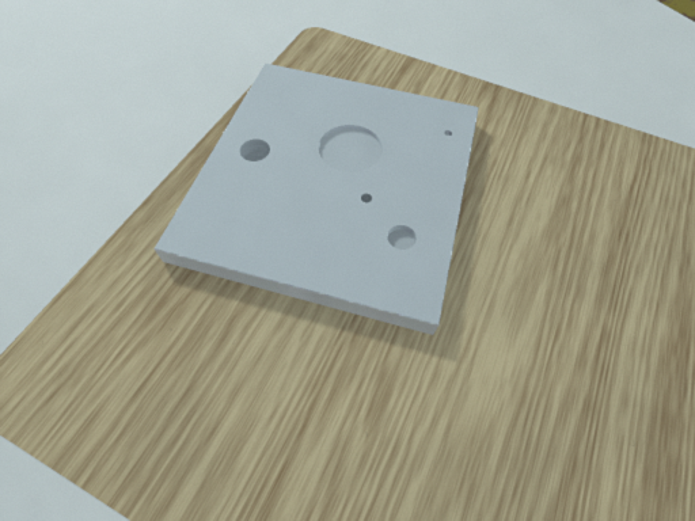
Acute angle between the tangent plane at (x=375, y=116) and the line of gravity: 90 degrees
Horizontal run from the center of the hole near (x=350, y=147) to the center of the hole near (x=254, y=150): 6.2 cm
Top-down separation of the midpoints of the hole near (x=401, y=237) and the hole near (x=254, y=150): 11.2 cm
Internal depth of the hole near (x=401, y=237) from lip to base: 0.5 cm
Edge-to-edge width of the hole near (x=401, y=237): 1.7 cm
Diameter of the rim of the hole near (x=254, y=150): 2.0 cm
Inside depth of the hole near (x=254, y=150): 1.0 cm
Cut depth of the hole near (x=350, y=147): 0.4 cm
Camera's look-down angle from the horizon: 61 degrees
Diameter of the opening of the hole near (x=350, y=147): 4.2 cm
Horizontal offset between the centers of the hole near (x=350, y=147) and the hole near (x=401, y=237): 7.5 cm
